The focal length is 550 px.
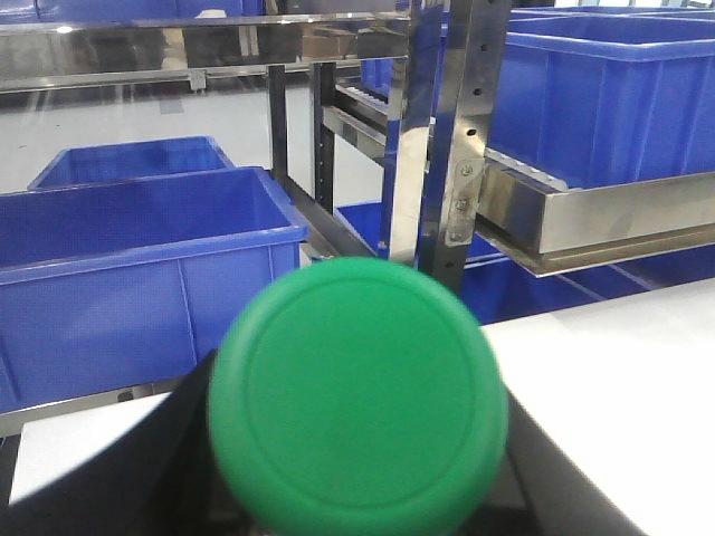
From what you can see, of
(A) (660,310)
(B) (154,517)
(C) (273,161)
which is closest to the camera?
(B) (154,517)

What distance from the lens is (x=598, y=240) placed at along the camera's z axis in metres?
0.635

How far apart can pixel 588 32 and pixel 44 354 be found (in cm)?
102.7

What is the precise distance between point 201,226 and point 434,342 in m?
0.876

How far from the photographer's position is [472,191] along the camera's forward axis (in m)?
0.709

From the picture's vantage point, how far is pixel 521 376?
61.1 cm

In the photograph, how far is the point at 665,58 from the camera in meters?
0.563

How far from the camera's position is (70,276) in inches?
22.47

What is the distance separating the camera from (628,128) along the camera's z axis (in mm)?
602

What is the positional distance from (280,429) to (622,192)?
634 mm

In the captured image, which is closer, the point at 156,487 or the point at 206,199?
the point at 156,487

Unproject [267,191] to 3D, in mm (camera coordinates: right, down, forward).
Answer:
(-107, -70, 779)

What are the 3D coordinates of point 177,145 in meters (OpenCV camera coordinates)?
(-0.383, -0.220, 1.276)

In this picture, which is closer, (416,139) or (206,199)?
(416,139)

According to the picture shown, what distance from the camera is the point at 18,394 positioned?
23.87 inches

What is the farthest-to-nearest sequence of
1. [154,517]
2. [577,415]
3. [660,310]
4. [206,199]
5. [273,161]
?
[273,161], [206,199], [660,310], [577,415], [154,517]

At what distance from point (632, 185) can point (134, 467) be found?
652 millimetres

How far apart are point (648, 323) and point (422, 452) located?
28.49 inches

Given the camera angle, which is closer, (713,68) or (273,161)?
(713,68)

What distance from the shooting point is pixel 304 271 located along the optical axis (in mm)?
85

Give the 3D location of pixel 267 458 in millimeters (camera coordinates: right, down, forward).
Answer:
(-10, 28, 72)

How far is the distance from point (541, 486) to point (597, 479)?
0.509 m

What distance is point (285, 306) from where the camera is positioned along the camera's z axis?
3.16 inches
